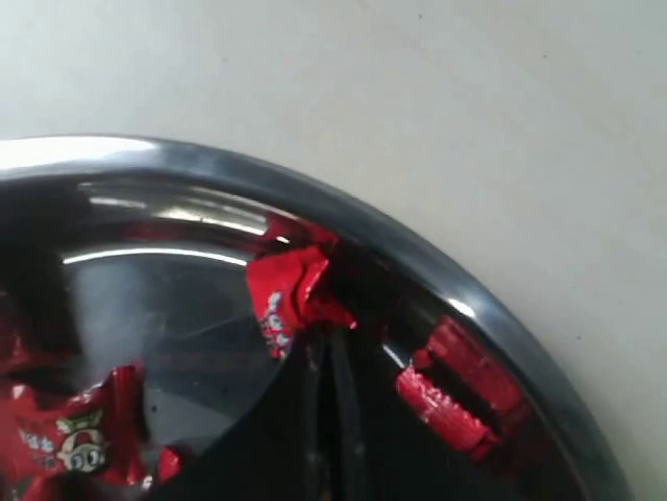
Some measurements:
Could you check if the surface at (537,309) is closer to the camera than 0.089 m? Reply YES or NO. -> NO.
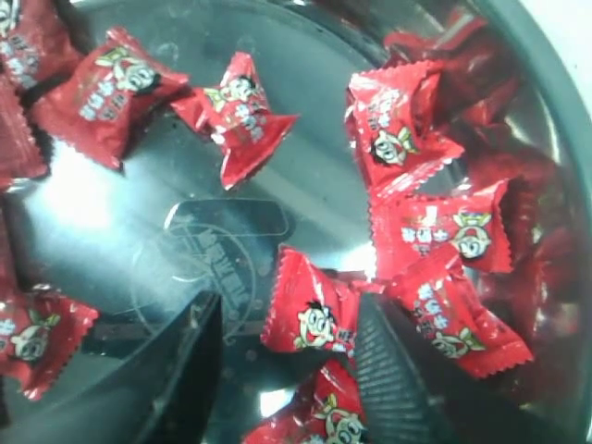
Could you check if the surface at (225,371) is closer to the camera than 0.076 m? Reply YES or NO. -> NO.
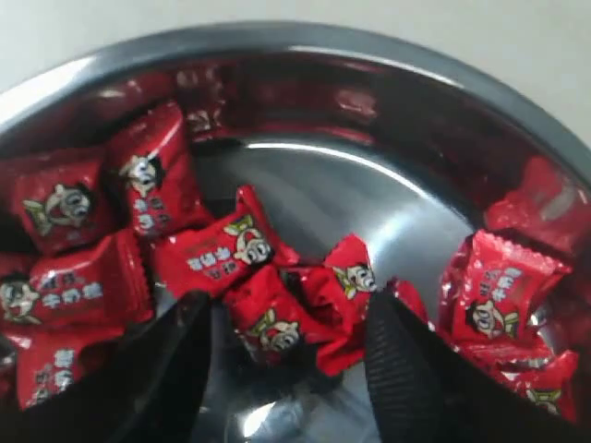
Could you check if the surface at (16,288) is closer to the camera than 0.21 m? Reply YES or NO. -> YES.
